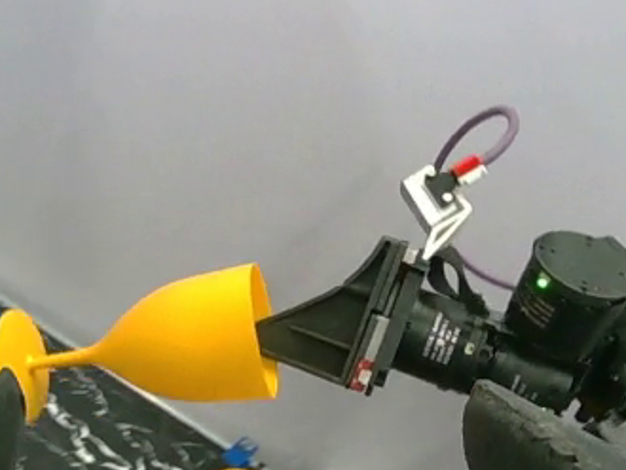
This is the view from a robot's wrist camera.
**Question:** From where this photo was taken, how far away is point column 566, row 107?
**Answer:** Close to 73.8 centimeters.

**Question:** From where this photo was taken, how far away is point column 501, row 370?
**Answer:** Close to 45.3 centimeters.

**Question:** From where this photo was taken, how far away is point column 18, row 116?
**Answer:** Close to 87.1 centimeters.

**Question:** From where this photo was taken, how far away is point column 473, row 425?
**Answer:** Close to 14.1 centimeters.

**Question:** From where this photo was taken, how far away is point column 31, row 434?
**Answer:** Close to 75.4 centimeters.

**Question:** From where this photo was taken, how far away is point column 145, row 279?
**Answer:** Close to 89.8 centimeters.

